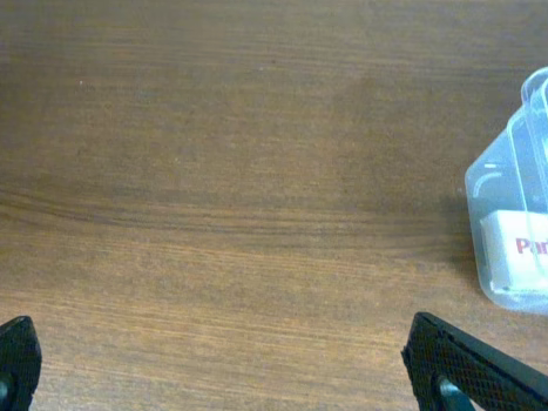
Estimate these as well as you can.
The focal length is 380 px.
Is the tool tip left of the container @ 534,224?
Yes
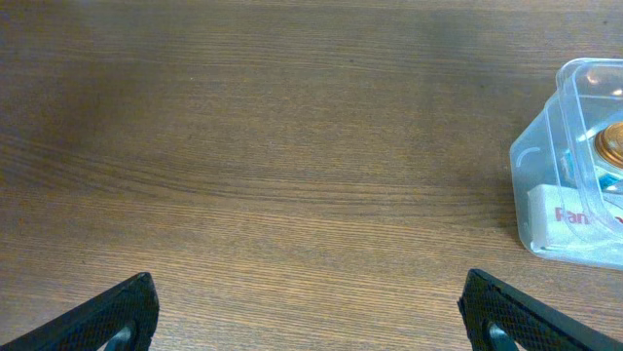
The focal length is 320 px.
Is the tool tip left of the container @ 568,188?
Yes
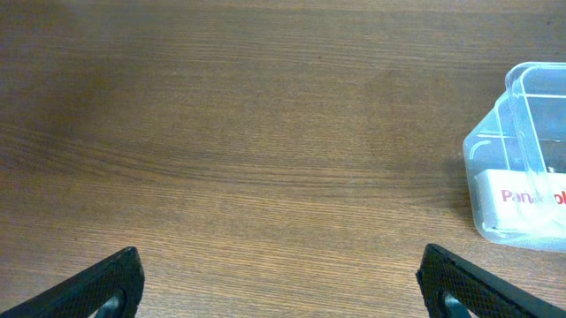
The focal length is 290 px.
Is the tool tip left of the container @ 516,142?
Yes
